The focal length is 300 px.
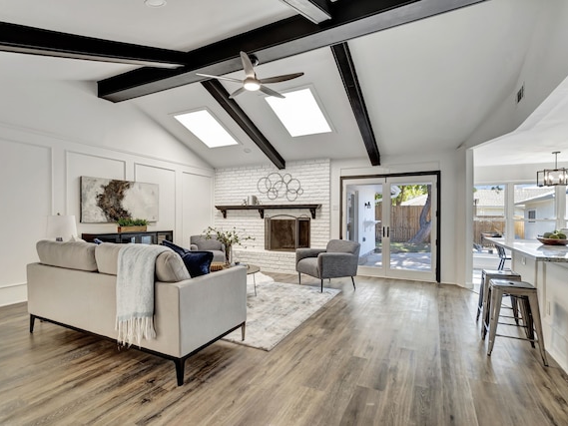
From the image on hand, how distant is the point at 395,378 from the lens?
229 cm

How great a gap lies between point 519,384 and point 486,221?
17.2 feet

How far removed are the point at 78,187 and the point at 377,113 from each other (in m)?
4.88

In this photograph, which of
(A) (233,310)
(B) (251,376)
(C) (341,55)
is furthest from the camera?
(C) (341,55)

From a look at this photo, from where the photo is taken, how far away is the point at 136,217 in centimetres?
565

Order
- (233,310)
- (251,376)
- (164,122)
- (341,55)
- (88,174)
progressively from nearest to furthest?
(251,376), (233,310), (341,55), (88,174), (164,122)

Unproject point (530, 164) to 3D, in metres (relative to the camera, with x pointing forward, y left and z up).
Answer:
(6.22, -4.96, 0.98)

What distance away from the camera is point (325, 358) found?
260 cm

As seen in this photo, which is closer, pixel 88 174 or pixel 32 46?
pixel 32 46

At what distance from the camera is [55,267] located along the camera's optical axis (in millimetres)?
2854

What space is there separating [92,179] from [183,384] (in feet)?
13.3

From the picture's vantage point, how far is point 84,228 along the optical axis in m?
4.87

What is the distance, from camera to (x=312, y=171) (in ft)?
21.7

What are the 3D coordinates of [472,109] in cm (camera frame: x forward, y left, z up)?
(432, -265, 146)

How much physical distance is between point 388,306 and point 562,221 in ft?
14.5

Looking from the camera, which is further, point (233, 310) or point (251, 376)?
point (233, 310)

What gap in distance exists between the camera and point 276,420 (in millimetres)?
1804

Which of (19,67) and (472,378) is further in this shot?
(19,67)

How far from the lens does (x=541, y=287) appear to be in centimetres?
305

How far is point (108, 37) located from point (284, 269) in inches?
193

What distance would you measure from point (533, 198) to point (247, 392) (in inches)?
274

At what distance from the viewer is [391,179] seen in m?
6.03

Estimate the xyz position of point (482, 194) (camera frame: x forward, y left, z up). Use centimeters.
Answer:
(667, -430, 41)
